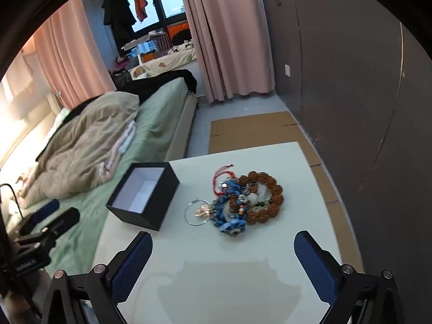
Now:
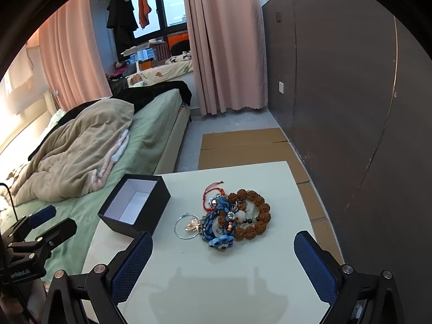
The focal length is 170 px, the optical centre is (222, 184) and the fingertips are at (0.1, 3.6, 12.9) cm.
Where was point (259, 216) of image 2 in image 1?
[272, 198]
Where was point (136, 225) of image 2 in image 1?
[145, 214]
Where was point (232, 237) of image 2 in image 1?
[244, 221]
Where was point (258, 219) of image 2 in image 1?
[271, 201]
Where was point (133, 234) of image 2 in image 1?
[141, 224]
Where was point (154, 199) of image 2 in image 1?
[162, 187]
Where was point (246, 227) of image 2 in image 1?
[259, 211]
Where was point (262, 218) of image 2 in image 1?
[275, 200]
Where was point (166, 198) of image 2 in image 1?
[175, 184]
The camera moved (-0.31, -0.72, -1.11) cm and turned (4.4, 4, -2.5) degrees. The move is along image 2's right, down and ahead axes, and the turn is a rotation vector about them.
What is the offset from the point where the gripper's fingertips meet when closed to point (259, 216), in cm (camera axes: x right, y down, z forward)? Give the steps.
Same point in image 1: (272, 198)
Lens distortion: small
Without the rotation = (272, 198) rotated by (-4.4, -4, 2.5) degrees = (259, 213)
Shift in y = 213 - 216 = -3 px, too small to triangulate
Depth by eye ≈ 26.4 cm
Right of the camera ≈ 6.0 cm
Down from the camera ≈ 5.1 cm
From the fingertips = (right, down, depth) - fingertips = (6.0, 5.1, 26.4) - (0.1, 3.6, 12.9) = (5.9, 1.5, 13.5) cm
If I closed now, would that point be between the fingertips? no
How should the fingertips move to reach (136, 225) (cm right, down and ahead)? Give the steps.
Same point in image 1: (145, 214)
Lens distortion: too large to triangulate
Depth by eye ≈ 23.9 cm
Right of the camera ≈ -13.5 cm
Down from the camera ≈ 6.4 cm
From the fingertips = (right, down, depth) - fingertips = (-13.5, 6.4, 23.9) - (0.1, 3.6, 12.9) = (-13.6, 2.8, 11.0) cm
If I closed now, would that point be between the fingertips? no
